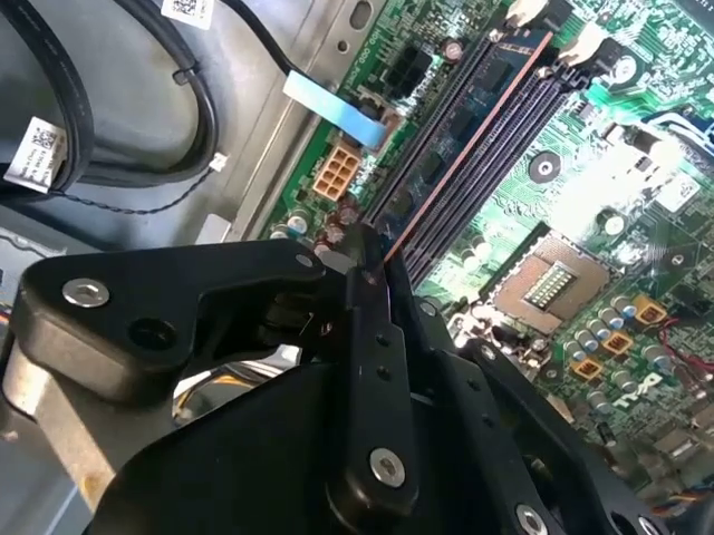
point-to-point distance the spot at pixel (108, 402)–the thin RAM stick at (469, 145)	0.120 m
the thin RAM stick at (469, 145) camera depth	0.140 m
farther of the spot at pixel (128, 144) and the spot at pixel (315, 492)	The spot at pixel (128, 144)
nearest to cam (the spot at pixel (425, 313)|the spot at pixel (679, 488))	The spot at pixel (425, 313)
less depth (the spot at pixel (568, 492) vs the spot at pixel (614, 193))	The spot at pixel (568, 492)
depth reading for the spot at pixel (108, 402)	0.065 m
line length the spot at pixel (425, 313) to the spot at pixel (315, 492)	0.066 m
